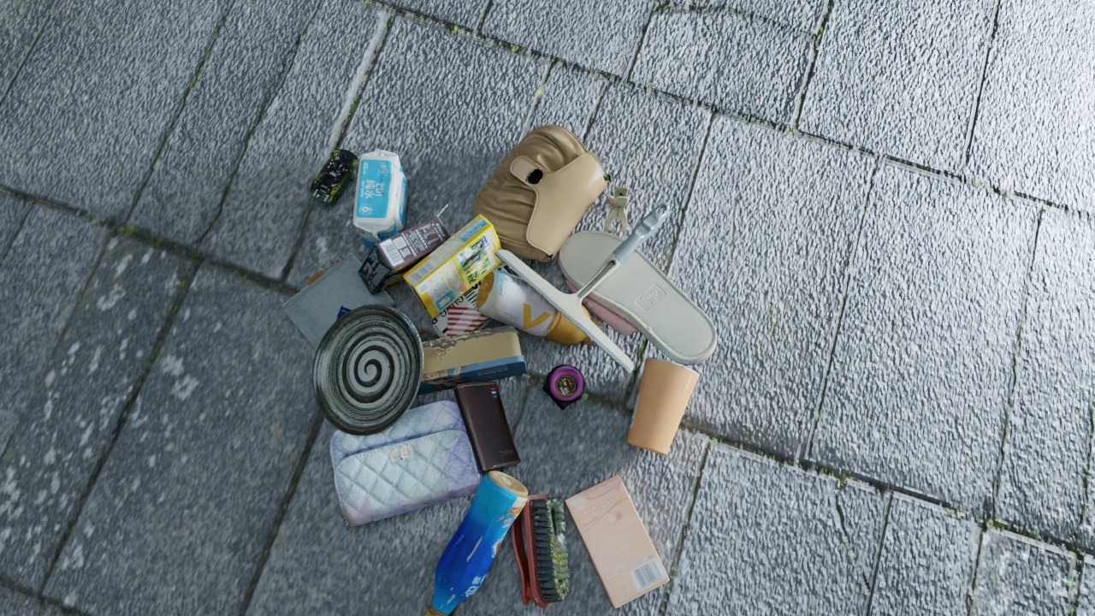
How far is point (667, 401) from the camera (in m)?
1.060
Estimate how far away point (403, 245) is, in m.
1.084
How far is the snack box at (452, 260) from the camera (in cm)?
109.7
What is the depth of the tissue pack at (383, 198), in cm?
115.4
